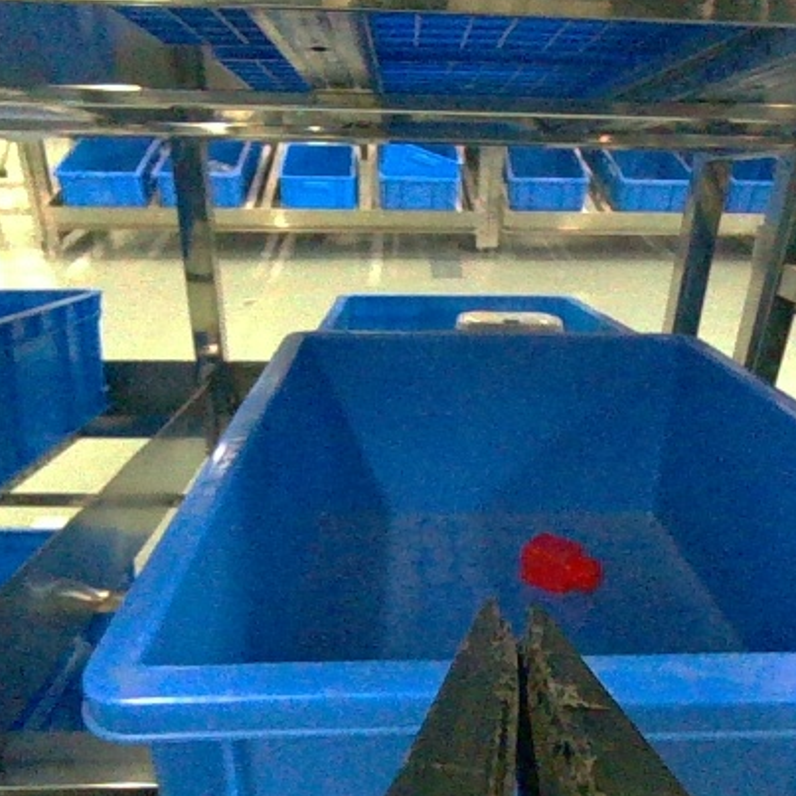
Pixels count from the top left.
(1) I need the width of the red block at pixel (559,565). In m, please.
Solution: 0.06m.
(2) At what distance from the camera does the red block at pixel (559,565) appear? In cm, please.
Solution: 61cm.
